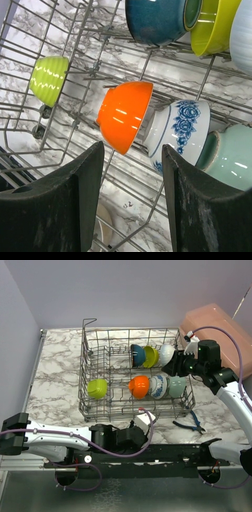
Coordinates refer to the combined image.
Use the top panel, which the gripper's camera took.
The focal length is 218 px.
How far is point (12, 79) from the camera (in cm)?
61.7
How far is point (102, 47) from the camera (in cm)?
43.9
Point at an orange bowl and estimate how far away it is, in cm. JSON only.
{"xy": [124, 114], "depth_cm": 28.3}
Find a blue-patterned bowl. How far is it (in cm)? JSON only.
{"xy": [179, 133], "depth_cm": 24.4}
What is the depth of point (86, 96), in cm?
48.2
